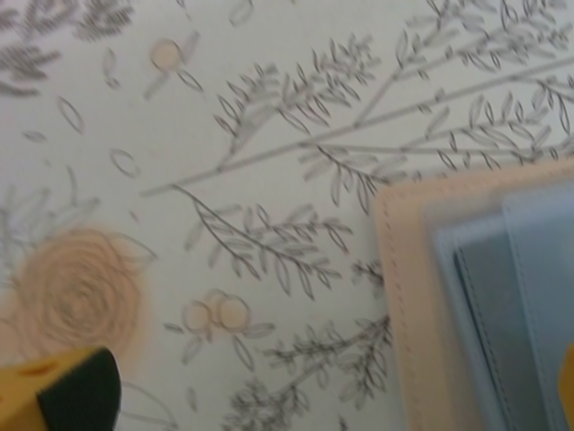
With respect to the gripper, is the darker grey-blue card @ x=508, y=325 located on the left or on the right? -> right
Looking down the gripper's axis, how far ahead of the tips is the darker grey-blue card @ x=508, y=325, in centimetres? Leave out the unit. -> 1.7
